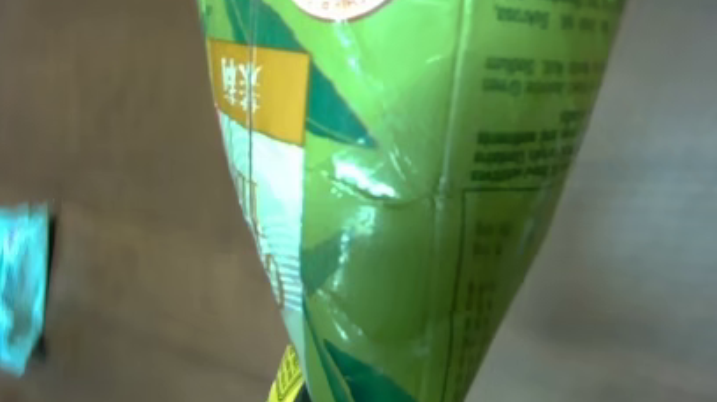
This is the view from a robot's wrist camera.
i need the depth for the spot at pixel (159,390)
41.4 cm
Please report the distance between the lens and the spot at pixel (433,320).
6.1 cm
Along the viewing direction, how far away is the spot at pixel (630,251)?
30.3 cm
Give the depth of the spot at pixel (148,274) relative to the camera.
43.2 cm
